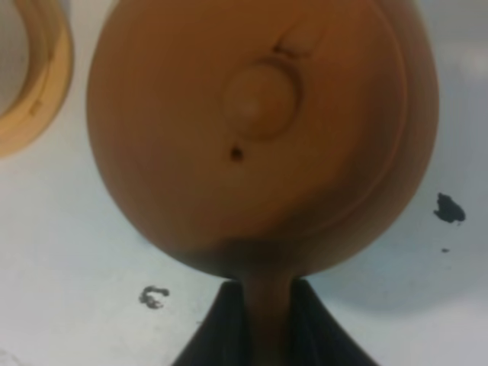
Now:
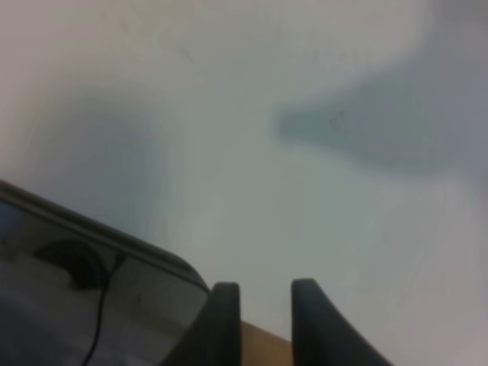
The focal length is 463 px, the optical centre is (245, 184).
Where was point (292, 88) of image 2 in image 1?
out of view
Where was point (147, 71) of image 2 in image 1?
out of view
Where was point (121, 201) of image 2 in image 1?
out of view
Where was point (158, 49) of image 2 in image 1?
out of view
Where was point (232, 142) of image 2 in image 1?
out of view
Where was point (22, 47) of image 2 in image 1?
out of view
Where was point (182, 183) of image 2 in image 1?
out of view
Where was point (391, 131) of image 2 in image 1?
out of view
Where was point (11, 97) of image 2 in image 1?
out of view
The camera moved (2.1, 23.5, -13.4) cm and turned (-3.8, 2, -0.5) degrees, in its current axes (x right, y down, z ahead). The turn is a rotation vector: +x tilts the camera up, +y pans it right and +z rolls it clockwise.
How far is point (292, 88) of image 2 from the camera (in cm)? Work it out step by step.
Same point in image 1: out of view, so can't triangulate
Depth: about 32.0 cm
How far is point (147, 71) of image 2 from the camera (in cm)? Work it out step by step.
Same point in image 1: out of view, so can't triangulate
Depth: about 32.0 cm
